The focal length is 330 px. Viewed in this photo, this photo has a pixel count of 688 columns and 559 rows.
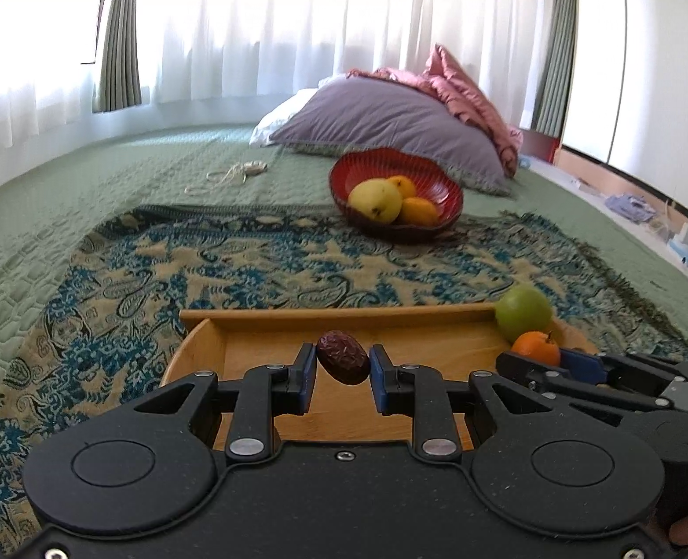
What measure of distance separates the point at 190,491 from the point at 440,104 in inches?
42.67

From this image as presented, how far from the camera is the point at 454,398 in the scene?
92 millimetres

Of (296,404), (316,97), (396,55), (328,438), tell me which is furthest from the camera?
(396,55)

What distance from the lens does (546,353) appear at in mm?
165

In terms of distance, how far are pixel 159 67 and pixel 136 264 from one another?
1.42 meters

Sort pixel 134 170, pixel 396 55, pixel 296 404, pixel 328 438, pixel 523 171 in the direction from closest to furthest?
pixel 296 404
pixel 328 438
pixel 134 170
pixel 523 171
pixel 396 55

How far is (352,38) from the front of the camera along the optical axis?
1184mm

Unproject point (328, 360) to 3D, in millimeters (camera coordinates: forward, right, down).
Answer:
(143, -7, 36)

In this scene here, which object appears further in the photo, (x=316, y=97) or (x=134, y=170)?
(x=316, y=97)

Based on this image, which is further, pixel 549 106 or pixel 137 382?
pixel 549 106

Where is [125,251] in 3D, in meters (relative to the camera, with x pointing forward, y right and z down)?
(0.363, -0.288, -0.036)

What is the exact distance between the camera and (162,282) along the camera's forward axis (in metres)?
0.32

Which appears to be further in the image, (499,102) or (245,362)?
(499,102)

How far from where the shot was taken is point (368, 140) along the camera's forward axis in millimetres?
811

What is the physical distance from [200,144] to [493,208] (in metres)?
0.91

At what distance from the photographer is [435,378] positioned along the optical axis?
3.71 inches

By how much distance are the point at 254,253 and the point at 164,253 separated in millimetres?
115

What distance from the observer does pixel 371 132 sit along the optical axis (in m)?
0.81

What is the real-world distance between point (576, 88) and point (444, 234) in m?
1.48

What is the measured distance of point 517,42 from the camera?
1180mm

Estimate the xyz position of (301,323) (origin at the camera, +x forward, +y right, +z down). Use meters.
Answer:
(0.274, -0.036, 0.037)

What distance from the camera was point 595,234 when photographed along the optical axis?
0.63 meters

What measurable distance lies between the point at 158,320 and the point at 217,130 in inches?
46.73
